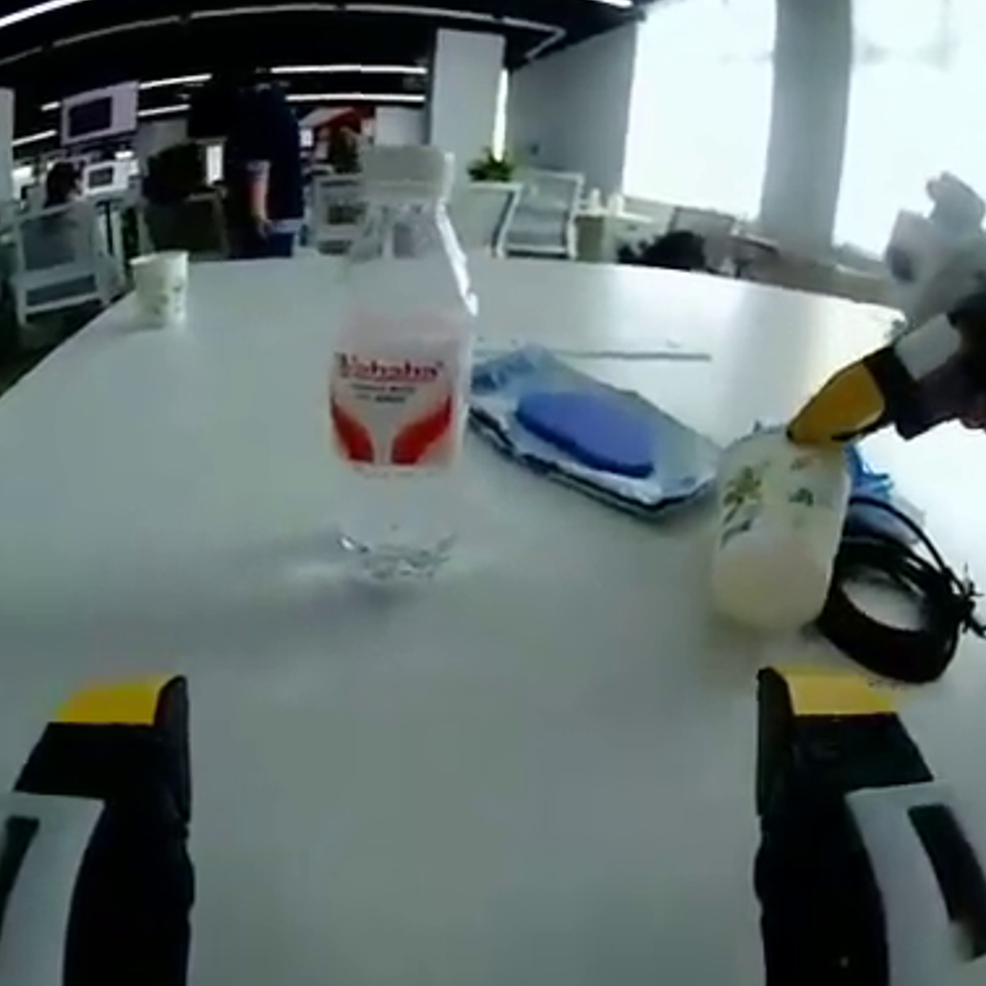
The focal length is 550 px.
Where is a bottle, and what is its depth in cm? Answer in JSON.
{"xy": [398, 377], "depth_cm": 18.8}
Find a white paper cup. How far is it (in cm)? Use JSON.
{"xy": [160, 273], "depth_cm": 54.7}
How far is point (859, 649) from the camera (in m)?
0.193
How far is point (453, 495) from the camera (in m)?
0.226
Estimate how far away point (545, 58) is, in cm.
497.0
